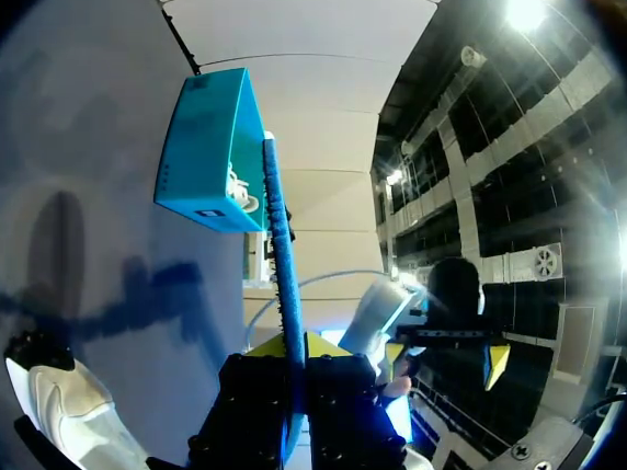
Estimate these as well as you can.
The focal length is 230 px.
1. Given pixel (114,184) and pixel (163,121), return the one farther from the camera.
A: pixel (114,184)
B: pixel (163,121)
B
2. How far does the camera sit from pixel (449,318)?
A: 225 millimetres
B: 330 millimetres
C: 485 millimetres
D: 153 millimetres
A
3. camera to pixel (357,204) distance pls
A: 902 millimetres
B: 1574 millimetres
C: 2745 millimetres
C
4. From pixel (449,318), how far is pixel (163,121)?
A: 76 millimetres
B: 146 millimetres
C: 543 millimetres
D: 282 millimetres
C
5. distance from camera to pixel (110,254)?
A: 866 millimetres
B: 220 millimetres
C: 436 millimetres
B
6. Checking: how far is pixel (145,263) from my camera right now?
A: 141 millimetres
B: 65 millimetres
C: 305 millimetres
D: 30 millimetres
C
